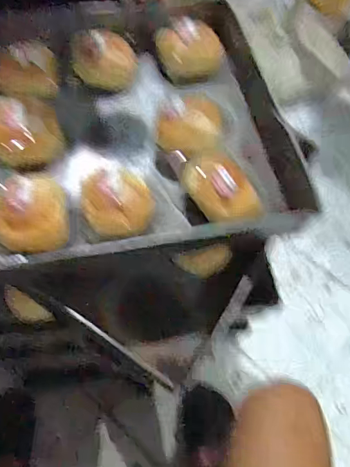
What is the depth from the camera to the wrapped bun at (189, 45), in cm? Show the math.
Edges: (155, 48), (224, 48)
Actual size across the view: about 10.8 cm
Size in the image = 224 - 155 = 69 px
Focal length: about 430 px
Depth = focal length * actual size / size in the image = 430 * 10.8 / 69 = 67.3 cm
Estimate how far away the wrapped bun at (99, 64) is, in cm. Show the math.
Edges: (71, 60), (137, 60)
Actual size across the view: about 10.1 cm
Size in the image = 137 - 71 = 66 px
Depth = focal length * actual size / size in the image = 430 * 10.1 / 66 = 65.8 cm
